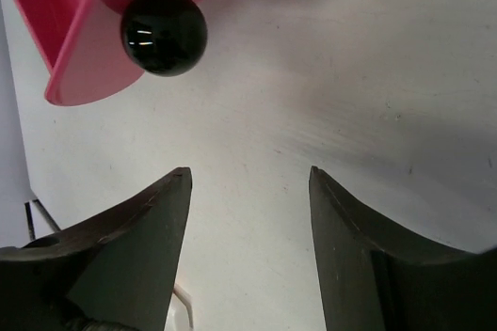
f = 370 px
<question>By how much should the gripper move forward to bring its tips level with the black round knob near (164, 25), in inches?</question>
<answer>The black round knob near (164, 25): 0.9 in.</answer>
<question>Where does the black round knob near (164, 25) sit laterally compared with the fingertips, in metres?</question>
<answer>Approximately 0.027 m to the left.</answer>
